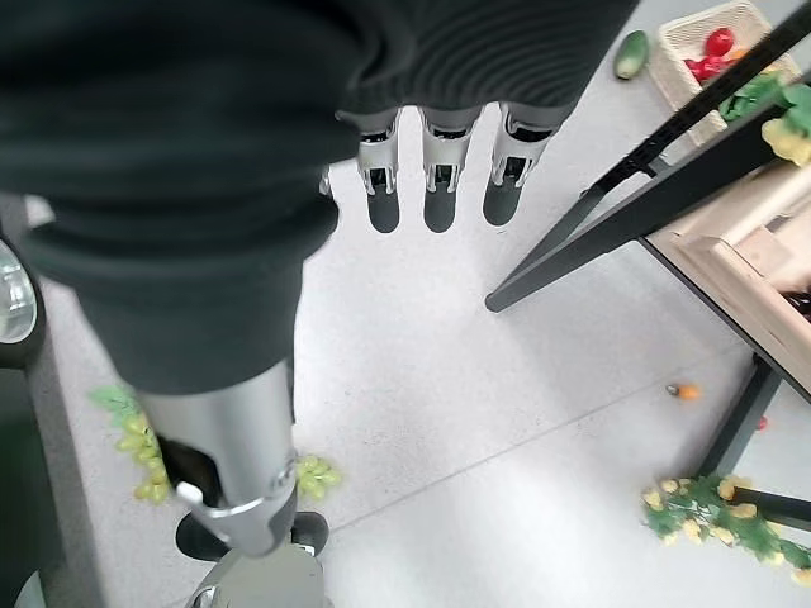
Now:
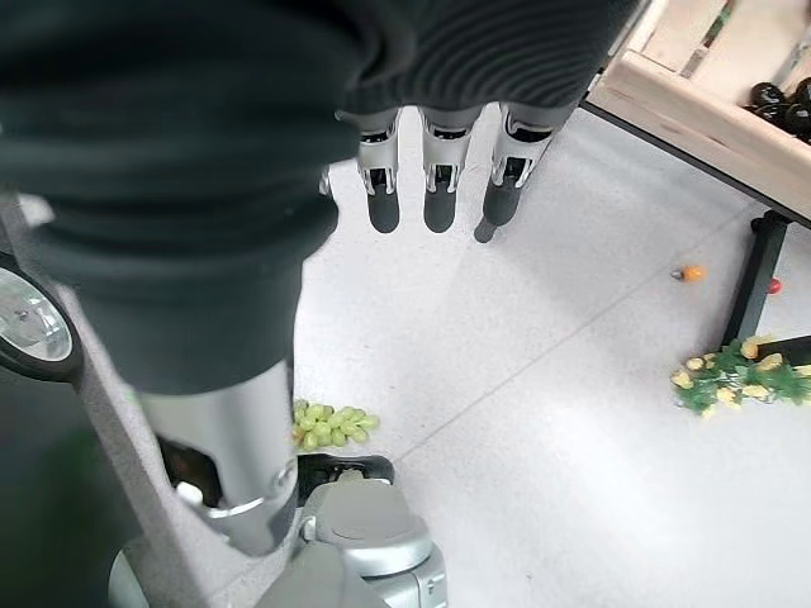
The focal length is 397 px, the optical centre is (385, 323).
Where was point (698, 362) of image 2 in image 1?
[672, 486]
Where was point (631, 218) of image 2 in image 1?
[641, 321]
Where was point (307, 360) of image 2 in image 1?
hidden
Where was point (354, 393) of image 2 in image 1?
[323, 441]
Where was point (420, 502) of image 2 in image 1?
[364, 572]
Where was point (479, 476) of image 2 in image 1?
[432, 558]
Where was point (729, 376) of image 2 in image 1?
[699, 510]
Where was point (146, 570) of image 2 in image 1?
[56, 586]
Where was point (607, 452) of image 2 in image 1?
[564, 559]
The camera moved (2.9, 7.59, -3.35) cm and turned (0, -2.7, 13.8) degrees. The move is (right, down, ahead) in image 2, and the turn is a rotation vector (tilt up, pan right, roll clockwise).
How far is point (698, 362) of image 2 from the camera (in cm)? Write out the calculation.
In image 1: (672, 486)
Lens distortion: small
With the camera's turn undone = (672, 486) rotated by (0, 2.7, -13.8) degrees = (734, 414)
Parallax in y = 414 − 362 = 52 px
Pixels from centre = 414 − 323 = 91 px
Depth = (focal length × move down − pixels from centre × move ahead) ÷ parallax = (397 × 7.59 − 91 × (-3.35)) ÷ 52 = (3013.23 − (-304.85)) ÷ 52 = 3318.08 ÷ 52 = 63.8 cm
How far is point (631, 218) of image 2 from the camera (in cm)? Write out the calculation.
In image 1: (641, 321)
Lens distortion: small
With the camera's turn undone = (641, 321) rotated by (0, 2.7, -13.8) degrees = (660, 256)
Parallax in y = 256 − 218 = 38 px
Pixels from centre = 256 − 323 = -67 px
Depth = (focal length × move down − pixels from centre × move ahead) ÷ parallax = (397 × 7.59 − (-67) × (-3.35)) ÷ 38 = (3013.23 − 224.45) ÷ 38 = 2788.78 ÷ 38 = 73.4 cm
